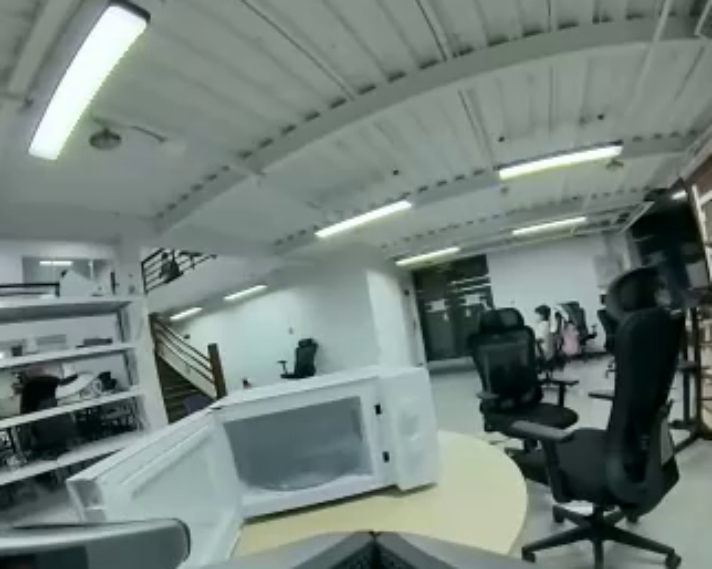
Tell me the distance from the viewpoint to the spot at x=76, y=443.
roughly 8.2 ft
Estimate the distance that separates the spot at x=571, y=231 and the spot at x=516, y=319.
roughly 10.5 ft
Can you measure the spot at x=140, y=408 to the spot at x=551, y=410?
roughly 12.2 ft
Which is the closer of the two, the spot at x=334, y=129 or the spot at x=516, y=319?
the spot at x=516, y=319
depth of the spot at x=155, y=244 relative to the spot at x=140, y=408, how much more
roughly 2.5 ft
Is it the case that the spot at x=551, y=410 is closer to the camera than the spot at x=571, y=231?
yep
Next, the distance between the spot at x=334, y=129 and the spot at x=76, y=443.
roughly 12.1 ft
